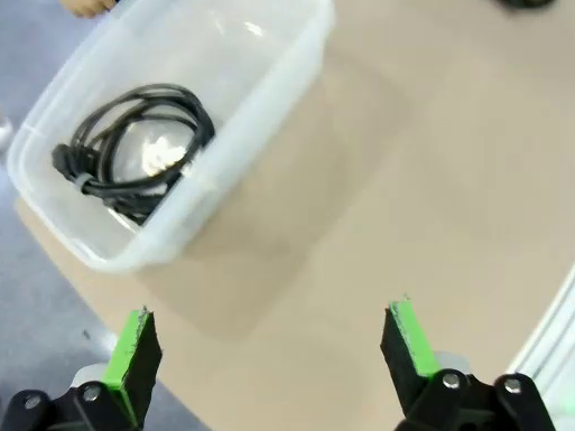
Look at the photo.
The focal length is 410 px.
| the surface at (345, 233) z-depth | 395 mm |
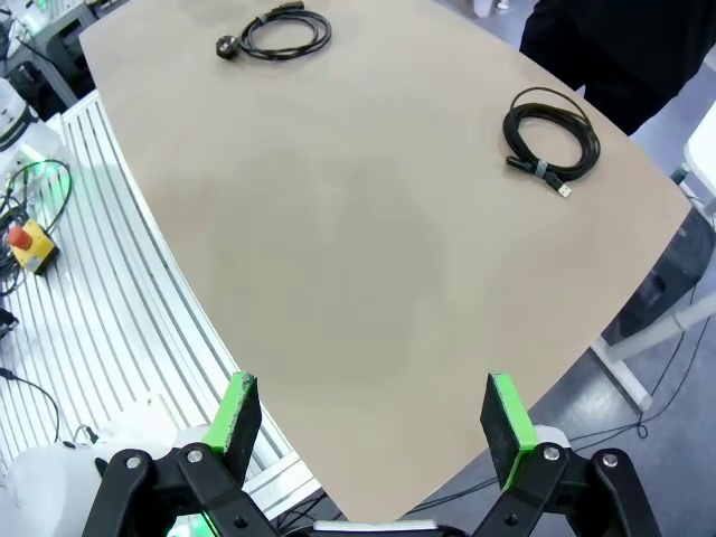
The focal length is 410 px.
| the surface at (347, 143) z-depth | 491 mm |
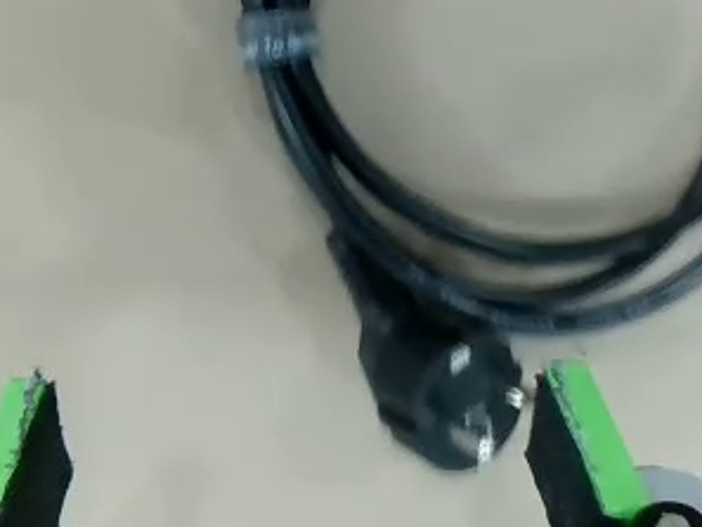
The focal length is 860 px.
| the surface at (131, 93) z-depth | 216 mm |
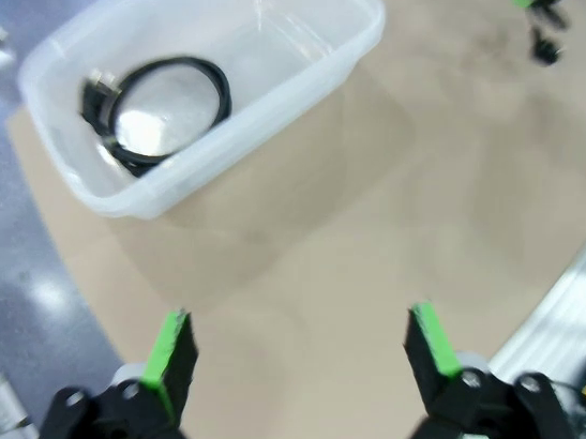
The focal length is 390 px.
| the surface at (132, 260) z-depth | 378 mm |
